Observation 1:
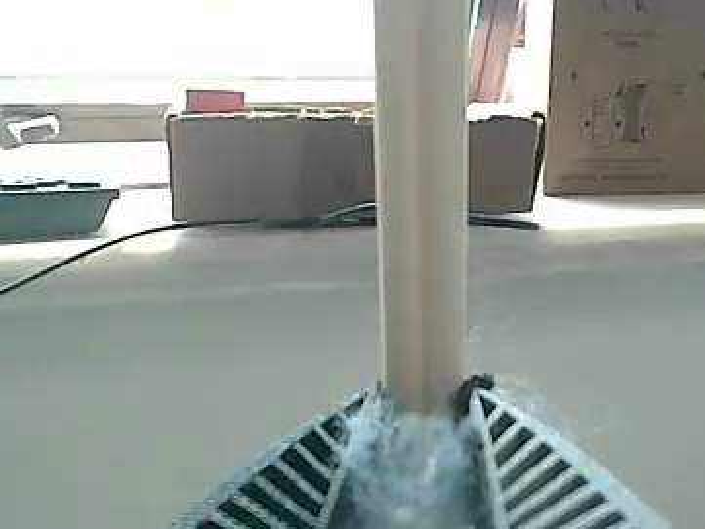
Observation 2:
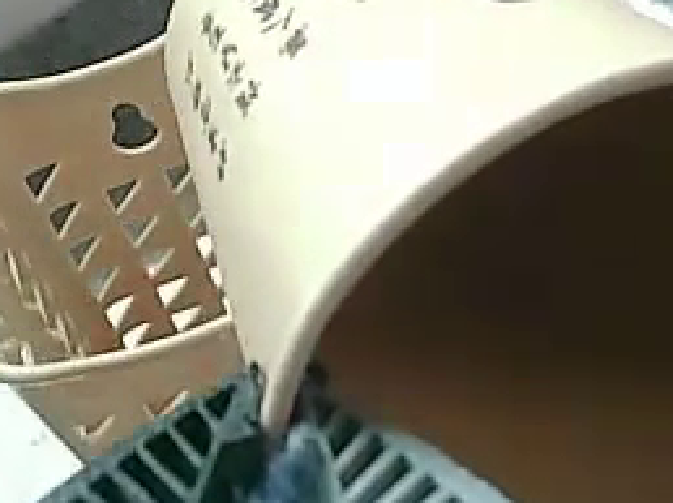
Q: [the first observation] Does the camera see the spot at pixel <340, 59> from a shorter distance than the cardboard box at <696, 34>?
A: No.
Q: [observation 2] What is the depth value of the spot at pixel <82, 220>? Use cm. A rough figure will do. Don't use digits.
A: Thirty centimetres.
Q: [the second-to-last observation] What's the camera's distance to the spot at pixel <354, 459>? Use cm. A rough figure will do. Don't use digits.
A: Twelve centimetres.
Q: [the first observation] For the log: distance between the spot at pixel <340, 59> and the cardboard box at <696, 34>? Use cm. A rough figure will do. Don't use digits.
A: Thirty-four centimetres.
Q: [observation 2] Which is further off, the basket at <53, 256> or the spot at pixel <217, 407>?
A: The basket at <53, 256>.
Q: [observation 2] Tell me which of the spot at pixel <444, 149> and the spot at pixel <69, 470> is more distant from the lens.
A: The spot at pixel <69, 470>.
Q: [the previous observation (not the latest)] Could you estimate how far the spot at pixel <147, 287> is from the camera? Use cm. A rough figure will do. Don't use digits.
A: Forty-one centimetres.
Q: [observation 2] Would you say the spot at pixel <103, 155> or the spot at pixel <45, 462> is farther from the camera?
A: The spot at pixel <45, 462>.
